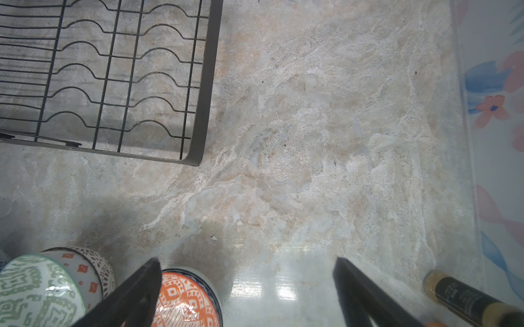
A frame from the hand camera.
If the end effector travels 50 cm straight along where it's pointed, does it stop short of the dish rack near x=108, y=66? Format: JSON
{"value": false}
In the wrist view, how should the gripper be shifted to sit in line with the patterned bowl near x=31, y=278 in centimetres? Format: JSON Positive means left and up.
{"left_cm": 22.2, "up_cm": -9.7}
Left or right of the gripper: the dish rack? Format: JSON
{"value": "left"}
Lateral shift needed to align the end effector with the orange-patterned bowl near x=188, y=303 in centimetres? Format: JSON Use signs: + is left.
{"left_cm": 6.0}
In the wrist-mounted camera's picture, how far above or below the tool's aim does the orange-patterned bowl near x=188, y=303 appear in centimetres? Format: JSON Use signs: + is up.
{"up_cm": -12.0}
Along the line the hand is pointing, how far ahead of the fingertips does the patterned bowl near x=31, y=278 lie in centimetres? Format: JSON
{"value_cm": 5.9}
